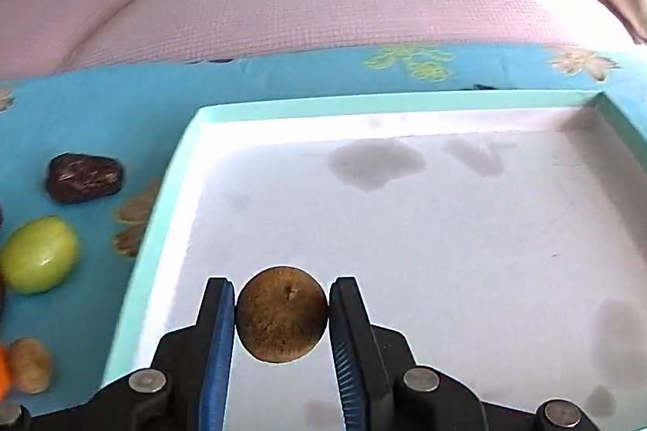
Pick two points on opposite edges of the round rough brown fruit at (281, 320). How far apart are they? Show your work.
Physical size ≈ 2.6 cm
Edge pixels: (281, 265), (281, 363)
Size in pixels = 363 − 265 = 98 px
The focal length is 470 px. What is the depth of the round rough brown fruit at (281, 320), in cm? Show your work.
Depth = focal length × physical size / size in pixels = 470 × 2.6 / 98 = 12.5 cm
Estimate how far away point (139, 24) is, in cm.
56.8
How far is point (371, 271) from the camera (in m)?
0.23
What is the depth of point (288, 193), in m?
0.28
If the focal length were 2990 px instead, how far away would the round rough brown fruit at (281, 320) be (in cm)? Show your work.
Depth = focal length × physical size / size in pixels = 2990 × 2.6 / 98 = 79.3 cm
